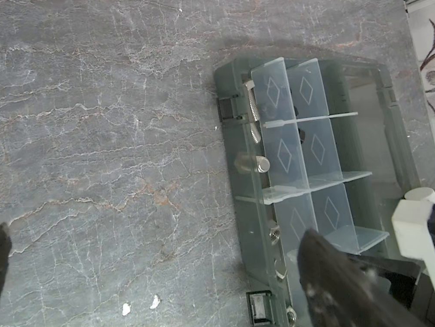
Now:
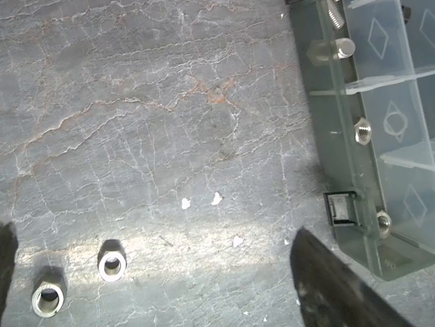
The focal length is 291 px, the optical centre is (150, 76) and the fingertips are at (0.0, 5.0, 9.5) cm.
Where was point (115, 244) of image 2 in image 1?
out of view
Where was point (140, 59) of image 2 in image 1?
[96, 159]
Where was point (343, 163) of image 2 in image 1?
[260, 261]
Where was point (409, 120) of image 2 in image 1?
[306, 224]
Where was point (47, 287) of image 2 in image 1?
out of view
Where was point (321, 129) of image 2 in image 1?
[243, 229]
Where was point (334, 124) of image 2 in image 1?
[254, 226]
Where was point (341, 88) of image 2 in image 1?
[260, 197]
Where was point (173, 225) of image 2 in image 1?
out of view
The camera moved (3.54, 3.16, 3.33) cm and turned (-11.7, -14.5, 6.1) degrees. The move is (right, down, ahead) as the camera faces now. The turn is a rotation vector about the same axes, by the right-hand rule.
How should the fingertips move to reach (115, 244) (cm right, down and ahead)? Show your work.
Match in image 1: out of view, so can't triangulate
Depth ≈ 24.4 cm
Right of the camera ≈ -3.0 cm
Down from the camera ≈ 13.2 cm
Offset = (right, down, depth) − fingertips = (-3.0, 13.2, 24.4) − (0.0, 5.0, 9.5) = (-3.0, 8.2, 14.9) cm
If I closed now, would that point be between the fingertips? no
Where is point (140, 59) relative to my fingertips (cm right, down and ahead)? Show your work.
Match in image 1: (96, 159)
Lens distortion: small, but non-square pixels can throw off triangulation
Depth ≈ 25.8 cm
Right of the camera = (x − centre x) × depth ÷ focal length = (140 − 150) × 25.8 ÷ 291 = -0.9 cm
Down from the camera = (y − centre y) × depth ÷ focal length = (59 − 76) × 25.8 ÷ 291 = -1.5 cm
Offset = (right, down, depth) − fingertips = (-0.9, -1.5, 25.8) − (0.0, 5.0, 9.5) = (-0.9, -6.5, 16.3) cm
If I closed now, would that point be between the fingertips? no
